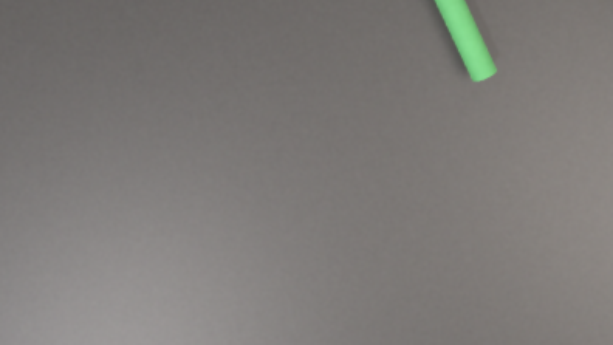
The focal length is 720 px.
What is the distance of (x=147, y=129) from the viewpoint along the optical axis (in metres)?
0.204

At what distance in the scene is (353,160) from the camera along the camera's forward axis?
209 mm

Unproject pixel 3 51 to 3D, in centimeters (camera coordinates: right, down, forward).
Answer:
(-8.5, -3.4, 19.5)

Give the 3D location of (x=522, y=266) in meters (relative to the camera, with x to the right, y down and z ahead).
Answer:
(0.064, 0.028, 0.222)

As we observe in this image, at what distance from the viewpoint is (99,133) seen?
0.204m

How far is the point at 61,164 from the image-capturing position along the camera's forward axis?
206 mm

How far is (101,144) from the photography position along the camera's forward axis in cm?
20.5

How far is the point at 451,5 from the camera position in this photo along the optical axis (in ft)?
0.623

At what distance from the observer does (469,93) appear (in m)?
0.205

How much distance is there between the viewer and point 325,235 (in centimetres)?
21.6

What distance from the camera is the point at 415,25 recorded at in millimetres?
198
